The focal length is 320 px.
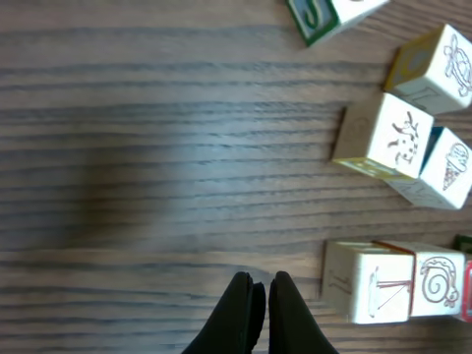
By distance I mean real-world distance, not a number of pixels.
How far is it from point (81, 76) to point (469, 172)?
181 millimetres

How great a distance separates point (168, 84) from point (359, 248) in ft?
0.38

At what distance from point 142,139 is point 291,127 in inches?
2.73

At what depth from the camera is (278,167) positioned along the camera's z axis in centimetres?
15.4

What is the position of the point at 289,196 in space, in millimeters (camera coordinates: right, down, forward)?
(26, 10, 156)

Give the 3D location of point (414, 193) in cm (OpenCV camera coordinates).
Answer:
(9.3, 0.9, 16.1)

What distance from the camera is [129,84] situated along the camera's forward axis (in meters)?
0.14

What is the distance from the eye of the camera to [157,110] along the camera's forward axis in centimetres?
13.9

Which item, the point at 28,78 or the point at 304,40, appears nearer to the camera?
the point at 28,78

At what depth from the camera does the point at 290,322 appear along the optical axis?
0.06 metres

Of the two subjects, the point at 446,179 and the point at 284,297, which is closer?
the point at 284,297

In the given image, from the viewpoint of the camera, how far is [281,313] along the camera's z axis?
0.222ft

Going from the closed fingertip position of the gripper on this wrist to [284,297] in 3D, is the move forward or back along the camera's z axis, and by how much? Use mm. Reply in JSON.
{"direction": "back", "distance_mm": 21}

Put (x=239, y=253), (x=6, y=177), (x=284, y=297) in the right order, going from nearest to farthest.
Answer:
(x=284, y=297) → (x=6, y=177) → (x=239, y=253)

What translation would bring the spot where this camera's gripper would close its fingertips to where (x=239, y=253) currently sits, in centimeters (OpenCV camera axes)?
(-0.3, 0.2, 5.4)

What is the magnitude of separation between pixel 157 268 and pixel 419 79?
14.8 cm

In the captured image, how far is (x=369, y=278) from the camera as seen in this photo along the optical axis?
0.13m

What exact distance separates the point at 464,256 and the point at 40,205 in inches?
7.50

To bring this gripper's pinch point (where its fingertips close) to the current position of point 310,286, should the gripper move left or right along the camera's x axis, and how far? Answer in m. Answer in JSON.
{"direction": "right", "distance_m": 0.033}

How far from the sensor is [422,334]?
17.8 centimetres

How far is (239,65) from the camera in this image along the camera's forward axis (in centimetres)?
14.9

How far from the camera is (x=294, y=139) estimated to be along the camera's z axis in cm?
15.6

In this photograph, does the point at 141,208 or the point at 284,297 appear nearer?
the point at 284,297

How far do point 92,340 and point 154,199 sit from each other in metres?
0.06

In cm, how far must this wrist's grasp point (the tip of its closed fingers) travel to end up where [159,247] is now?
5.8

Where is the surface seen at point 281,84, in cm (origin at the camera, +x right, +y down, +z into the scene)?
(2.2, -4.5, 15.4)

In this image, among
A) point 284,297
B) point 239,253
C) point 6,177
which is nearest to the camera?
point 284,297
